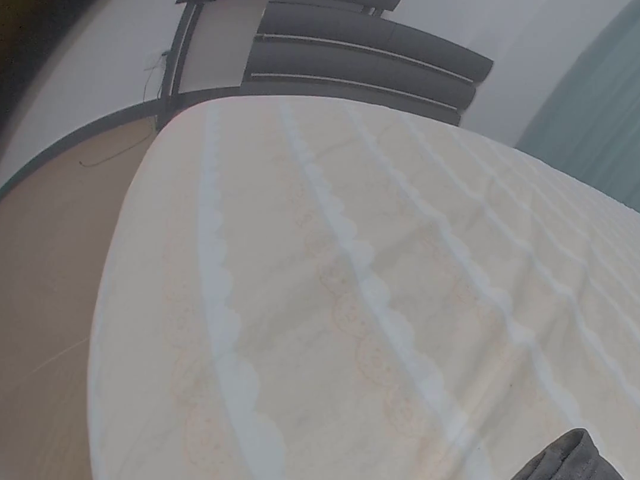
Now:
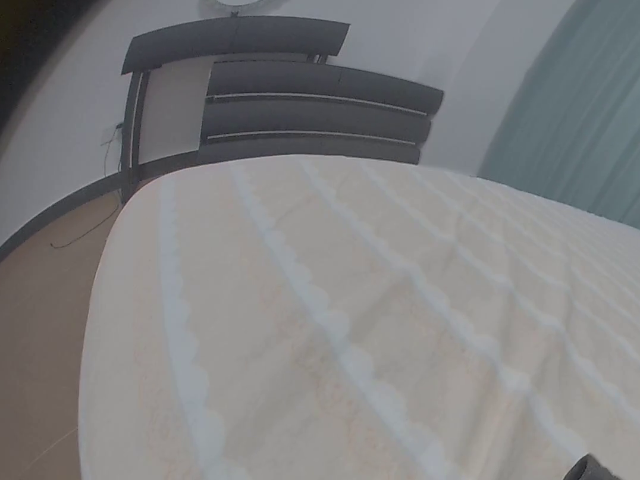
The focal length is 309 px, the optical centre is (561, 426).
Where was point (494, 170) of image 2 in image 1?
[531, 147]
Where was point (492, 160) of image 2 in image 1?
[531, 138]
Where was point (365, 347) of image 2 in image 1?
[385, 278]
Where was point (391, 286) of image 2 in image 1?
[417, 231]
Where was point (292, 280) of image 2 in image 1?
[325, 209]
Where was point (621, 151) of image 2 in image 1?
out of view
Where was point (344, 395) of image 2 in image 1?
[358, 316]
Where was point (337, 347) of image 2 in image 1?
[359, 273]
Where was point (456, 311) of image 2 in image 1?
[475, 264]
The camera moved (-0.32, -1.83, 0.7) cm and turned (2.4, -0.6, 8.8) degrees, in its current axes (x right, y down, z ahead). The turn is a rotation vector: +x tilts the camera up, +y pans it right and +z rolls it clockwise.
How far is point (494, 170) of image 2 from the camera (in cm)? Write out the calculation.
Same point in image 1: (531, 147)
Lens distortion: too large to triangulate
Depth ≈ 178.5 cm
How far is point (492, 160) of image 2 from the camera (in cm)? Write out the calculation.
Same point in image 1: (531, 138)
Lens distortion: too large to triangulate
Depth ≈ 176.0 cm
